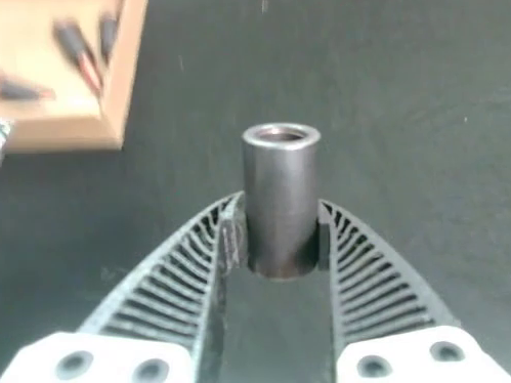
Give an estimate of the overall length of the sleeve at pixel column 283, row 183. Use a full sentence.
Lengthwise, the sleeve at pixel column 283, row 183 comes in at around 0.042 metres.

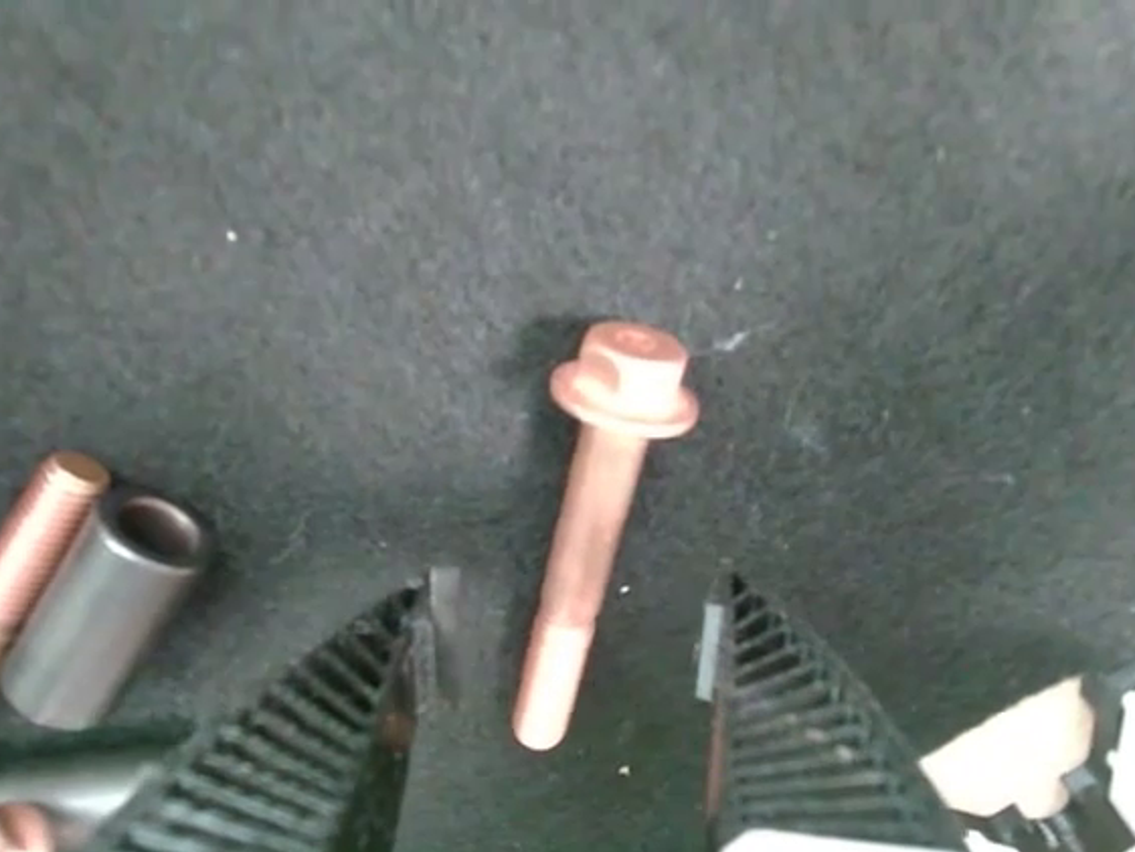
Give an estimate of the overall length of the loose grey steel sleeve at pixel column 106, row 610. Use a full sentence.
Lengthwise, the loose grey steel sleeve at pixel column 106, row 610 comes in at around 0.041 metres.

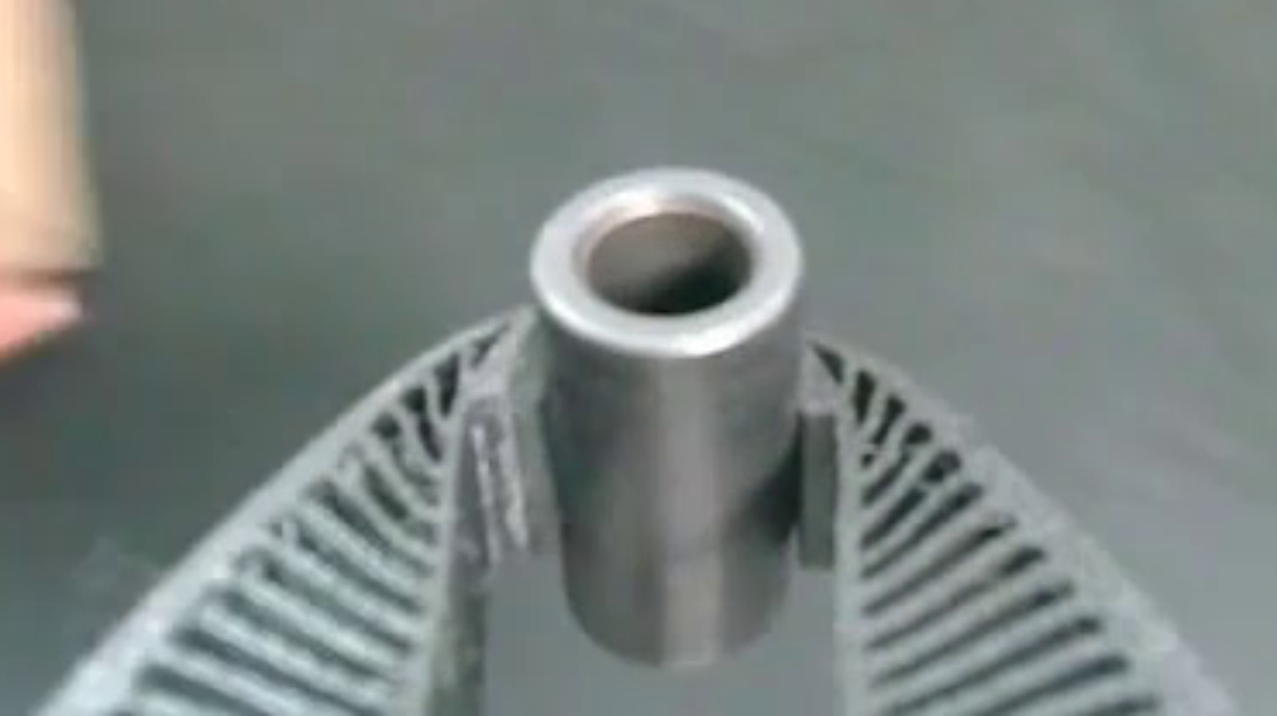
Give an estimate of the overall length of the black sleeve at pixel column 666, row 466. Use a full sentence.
Lengthwise, the black sleeve at pixel column 666, row 466 comes in at around 0.042 metres.

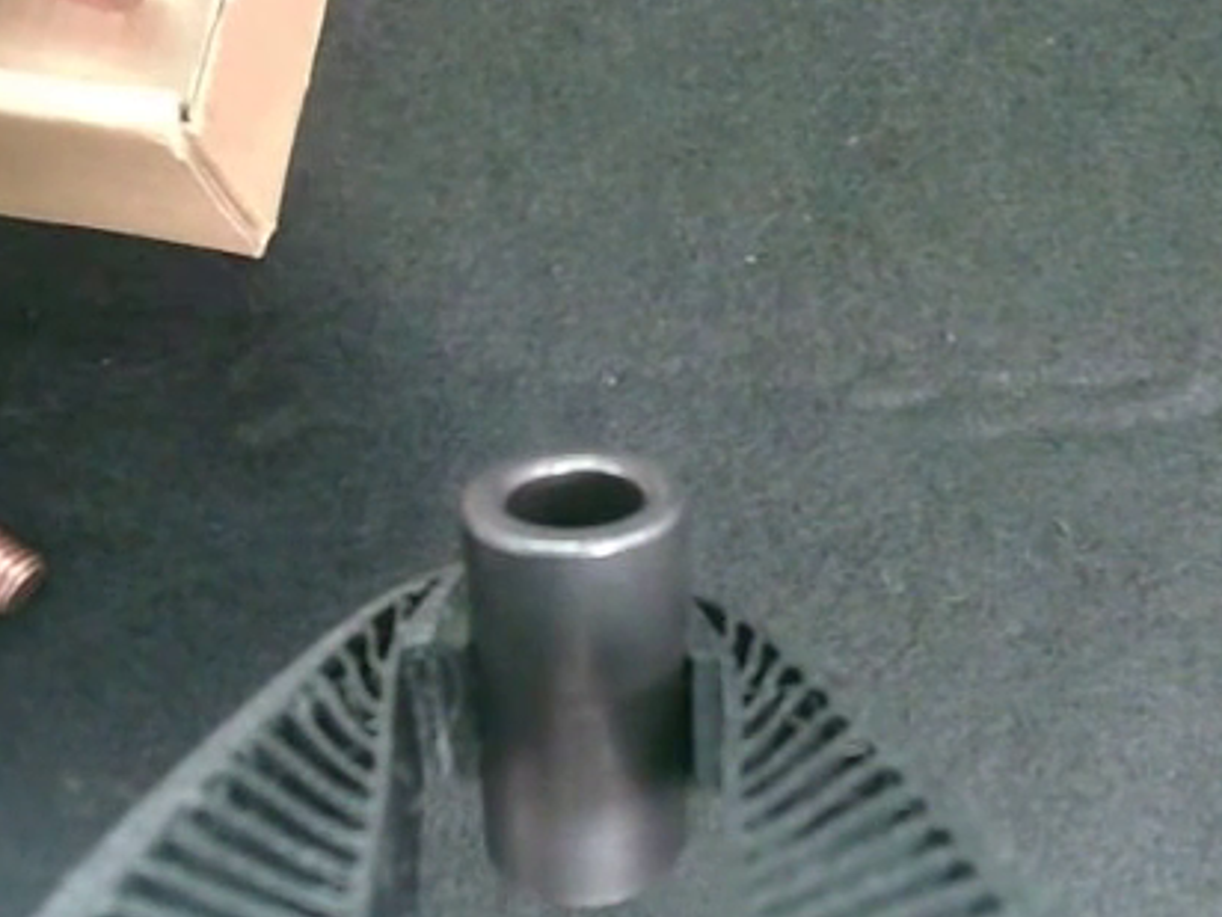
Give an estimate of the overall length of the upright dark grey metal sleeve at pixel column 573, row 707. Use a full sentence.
Lengthwise, the upright dark grey metal sleeve at pixel column 573, row 707 comes in at around 0.042 metres.

